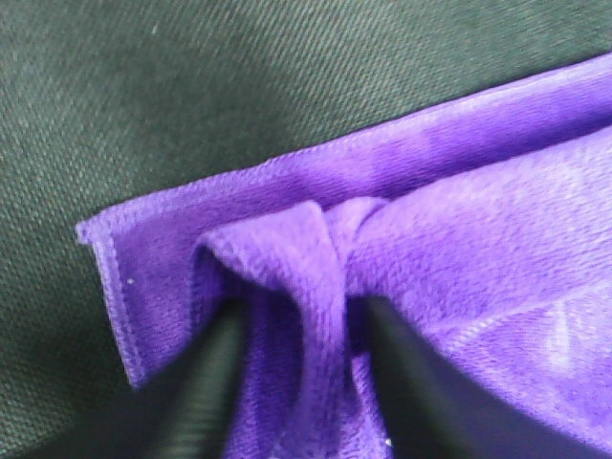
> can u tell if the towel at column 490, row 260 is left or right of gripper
right
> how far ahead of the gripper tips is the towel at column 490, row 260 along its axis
roughly 0.8 centimeters
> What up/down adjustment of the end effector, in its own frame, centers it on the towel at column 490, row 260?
up 1.6 centimeters
